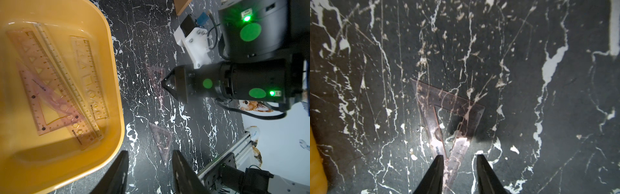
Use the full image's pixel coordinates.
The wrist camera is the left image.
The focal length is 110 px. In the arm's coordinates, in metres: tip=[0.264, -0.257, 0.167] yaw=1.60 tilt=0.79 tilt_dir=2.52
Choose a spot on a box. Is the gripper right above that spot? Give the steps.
Box: at (117, 104)
Going straight down, the gripper lands at: (121, 135)
Gap right in the image ≈ -0.007 m
Gap up in the image ≈ 0.047 m
Image right, in the arm's axes = (cos(yaw), sin(yaw)) = (cos(1.60), sin(1.60)) = (-0.029, 1.000)
Image up, in the arm's axes = (-sin(yaw), cos(yaw)) = (-1.000, -0.029)
Move = gap right * image right + gap up * image up = -0.007 * (-0.029, 1.000) + 0.047 * (-1.000, -0.029) = (-0.047, -0.008) m
Target = tip + move = (0.264, -0.257) + (-0.047, -0.008) = (0.217, -0.265) m
Length of the move = sqrt((-0.047)^2 + (-0.008)^2) = 0.048 m
Lined up (within 0.02 m)? 0.048 >= 0.02, so no
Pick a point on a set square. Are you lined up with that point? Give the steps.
Set square: at (162, 142)
Going straight down, the gripper lands at: (121, 135)
Gap right in the image ≈ 0.129 m
Gap up in the image ≈ -0.042 m
Image right, in the arm's axes = (cos(yaw), sin(yaw)) = (cos(1.60), sin(1.60)) = (-0.029, 1.000)
Image up, in the arm's axes = (-sin(yaw), cos(yaw)) = (-1.000, -0.029)
Move = gap right * image right + gap up * image up = 0.129 * (-0.029, 1.000) + (-0.042) * (-1.000, -0.029) = (0.038, 0.130) m
Target = tip + move = (0.264, -0.257) + (0.038, 0.130) = (0.302, -0.127) m
Length of the move = sqrt(0.038^2 + 0.130^2) = 0.135 m
Lined up (within 0.02 m)? 0.135 >= 0.02, so no
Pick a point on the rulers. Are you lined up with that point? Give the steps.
Rulers: at (67, 79)
Going straight down, the gripper lands at: (121, 135)
Gap right in the image ≈ -0.082 m
Gap up in the image ≈ 0.090 m
Image right, in the arm's axes = (cos(yaw), sin(yaw)) = (cos(1.60), sin(1.60)) = (-0.029, 1.000)
Image up, in the arm's axes = (-sin(yaw), cos(yaw)) = (-1.000, -0.029)
Move = gap right * image right + gap up * image up = -0.082 * (-0.029, 1.000) + 0.090 * (-1.000, -0.029) = (-0.088, -0.085) m
Target = tip + move = (0.264, -0.257) + (-0.088, -0.085) = (0.176, -0.342) m
Length of the move = sqrt((-0.088)^2 + (-0.085)^2) = 0.122 m
Lined up (within 0.02 m)? 0.122 >= 0.02, so no
